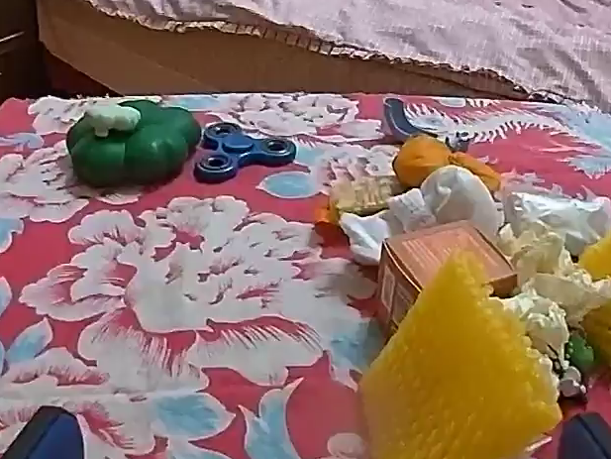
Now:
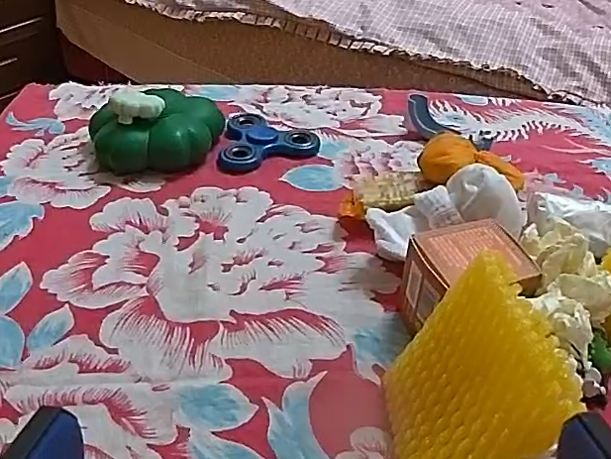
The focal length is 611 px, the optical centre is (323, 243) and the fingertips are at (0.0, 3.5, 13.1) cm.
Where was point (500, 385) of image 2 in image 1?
[473, 387]
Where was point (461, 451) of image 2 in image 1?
[436, 454]
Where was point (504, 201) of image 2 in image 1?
[478, 202]
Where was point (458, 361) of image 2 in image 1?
[430, 363]
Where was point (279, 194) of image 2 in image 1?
[255, 202]
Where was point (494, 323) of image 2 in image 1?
[465, 325]
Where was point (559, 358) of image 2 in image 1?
[530, 358]
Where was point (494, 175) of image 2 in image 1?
[468, 177]
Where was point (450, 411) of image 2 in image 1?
[424, 415]
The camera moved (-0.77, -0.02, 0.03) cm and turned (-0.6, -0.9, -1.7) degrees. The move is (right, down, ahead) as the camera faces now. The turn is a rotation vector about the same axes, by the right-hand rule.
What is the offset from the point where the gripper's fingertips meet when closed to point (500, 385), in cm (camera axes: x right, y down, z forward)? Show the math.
In image 1: (473, 387)
Lens distortion: too large to triangulate
Depth ≈ 18.9 cm
Right of the camera ≈ 5.8 cm
Down from the camera ≈ 4.6 cm
From the fingertips = (right, down, depth) - fingertips = (5.8, 4.6, 18.9) - (0.0, 3.5, 13.1) = (5.8, 1.1, 5.8) cm
Between the fingers? no
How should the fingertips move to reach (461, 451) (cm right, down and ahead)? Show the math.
In image 1: (436, 454)
Lens distortion: too large to triangulate
Depth ≈ 19.4 cm
Right of the camera ≈ 4.7 cm
Down from the camera ≈ 7.0 cm
From the fingertips = (right, down, depth) - fingertips = (4.7, 7.0, 19.4) - (0.0, 3.5, 13.1) = (4.7, 3.5, 6.3) cm
Between the fingers? no
